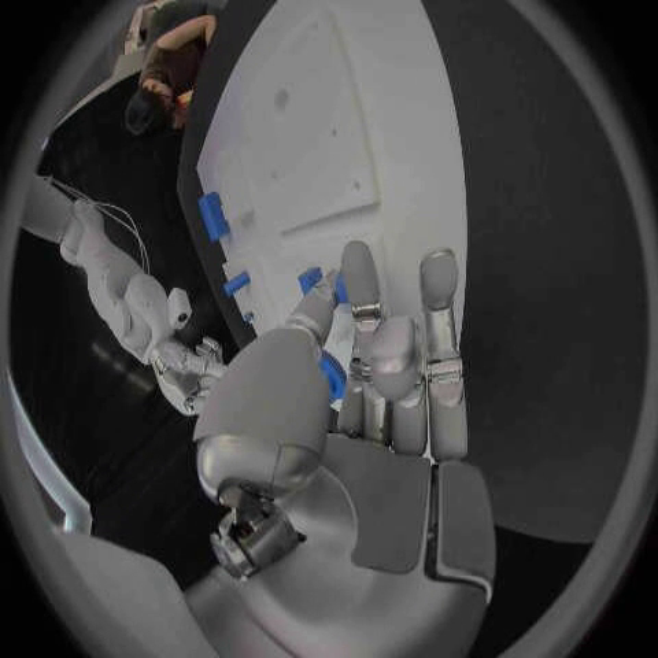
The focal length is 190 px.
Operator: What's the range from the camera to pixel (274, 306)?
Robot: 10.3 inches.
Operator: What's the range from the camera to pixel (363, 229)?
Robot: 5.3 inches.
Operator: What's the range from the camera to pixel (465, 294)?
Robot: 4.5 inches.
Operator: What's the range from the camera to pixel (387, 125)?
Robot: 3.5 inches.
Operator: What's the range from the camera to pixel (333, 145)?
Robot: 4.2 inches.
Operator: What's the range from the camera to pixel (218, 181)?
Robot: 8.1 inches.
